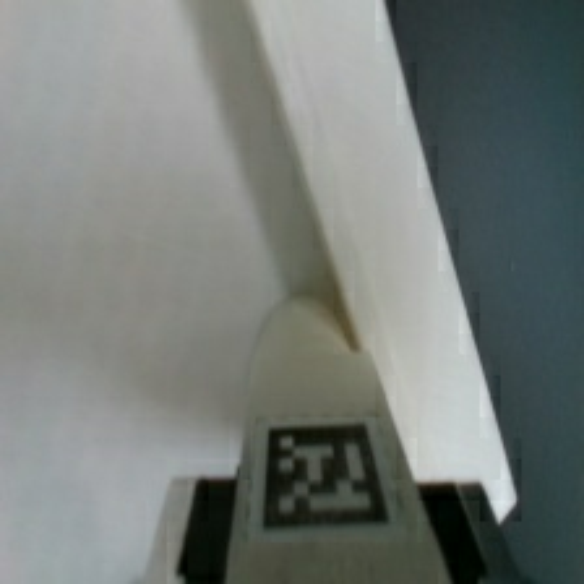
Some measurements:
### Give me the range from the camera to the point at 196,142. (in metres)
about 0.119 m

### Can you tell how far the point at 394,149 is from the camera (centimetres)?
about 10.1 cm

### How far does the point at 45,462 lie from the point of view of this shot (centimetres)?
about 12.7 cm

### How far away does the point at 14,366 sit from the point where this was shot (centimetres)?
about 12.1 cm

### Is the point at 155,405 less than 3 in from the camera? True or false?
false

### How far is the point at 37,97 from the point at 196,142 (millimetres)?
about 42 mm

